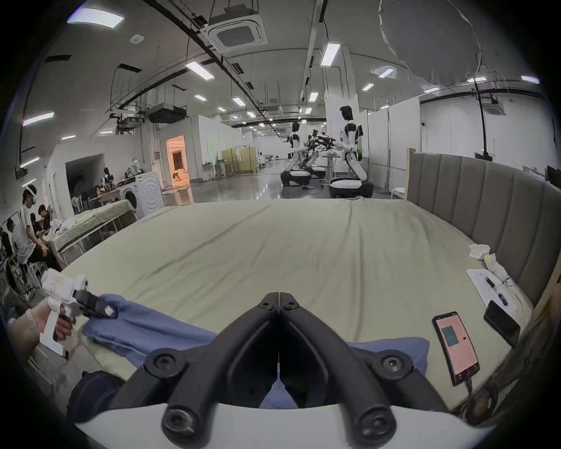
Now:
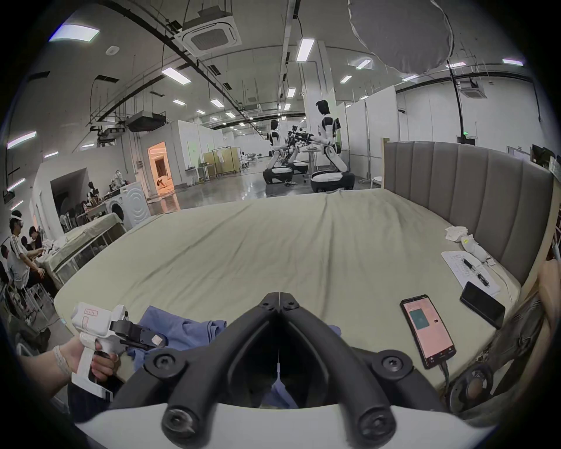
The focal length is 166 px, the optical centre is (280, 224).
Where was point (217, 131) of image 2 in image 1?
[236, 129]
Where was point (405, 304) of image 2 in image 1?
[437, 321]
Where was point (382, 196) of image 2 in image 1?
[406, 208]
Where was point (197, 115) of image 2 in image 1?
[218, 112]
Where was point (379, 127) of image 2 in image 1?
[401, 138]
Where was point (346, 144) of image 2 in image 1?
[366, 152]
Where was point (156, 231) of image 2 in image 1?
[169, 223]
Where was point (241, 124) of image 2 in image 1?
[261, 124]
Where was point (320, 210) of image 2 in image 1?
[346, 217]
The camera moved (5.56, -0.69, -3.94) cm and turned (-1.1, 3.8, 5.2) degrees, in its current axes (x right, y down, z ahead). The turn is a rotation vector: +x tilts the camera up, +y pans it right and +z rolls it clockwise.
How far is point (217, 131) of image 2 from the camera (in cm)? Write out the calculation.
Same point in image 1: (236, 129)
Lens distortion: too large to triangulate
Estimated depth: about 683.2 cm
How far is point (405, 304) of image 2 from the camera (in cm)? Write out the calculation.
Same point in image 1: (437, 321)
Lens distortion: too large to triangulate
Estimated depth: about 26.4 cm
